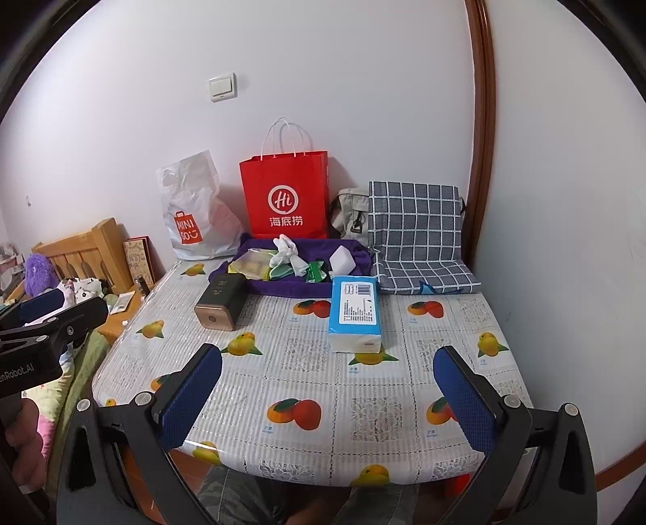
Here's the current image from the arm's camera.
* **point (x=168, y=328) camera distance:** 19.1 in
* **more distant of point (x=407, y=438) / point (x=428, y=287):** point (x=428, y=287)
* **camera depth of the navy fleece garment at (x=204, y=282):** not found
